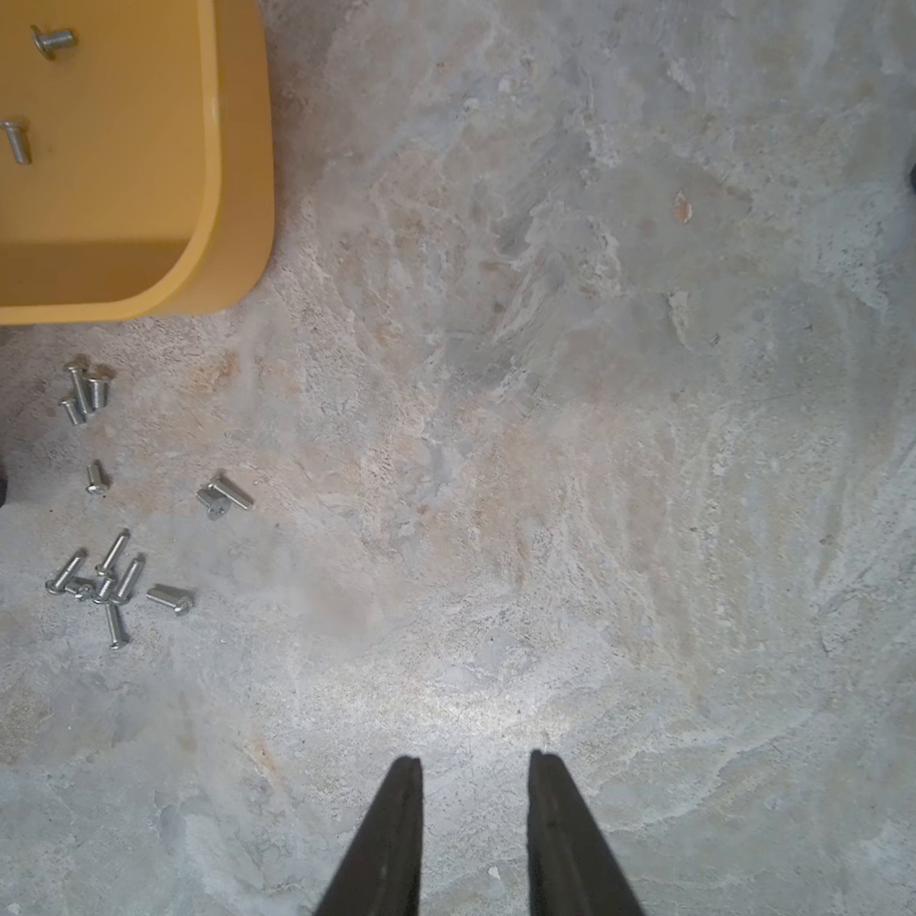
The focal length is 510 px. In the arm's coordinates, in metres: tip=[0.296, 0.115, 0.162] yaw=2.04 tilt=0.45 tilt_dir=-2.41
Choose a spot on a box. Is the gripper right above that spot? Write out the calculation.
Box: pixel (232, 172)
Spot straight below the gripper: (517, 589)
Offset right in the image ≈ -0.099 m
Offset up in the image ≈ 0.151 m
Image right, in the arm's axes = (cos(yaw), sin(yaw)) = (cos(2.04), sin(2.04)) = (-0.452, 0.892)
Image up, in the arm's axes = (-sin(yaw), cos(yaw)) = (-0.892, -0.452)
Move = offset right × image right + offset up × image up = -0.099 × (-0.452, 0.892) + 0.151 × (-0.892, -0.452) = (-0.090, -0.157) m
New position = tip + move = (0.296, 0.115) + (-0.090, -0.157) = (0.206, -0.042) m
Distance to move = √((-0.090)² + (-0.157)²) = 0.181 m
Lined up (within 0.02 m)? 0.181 ≥ 0.02, so no
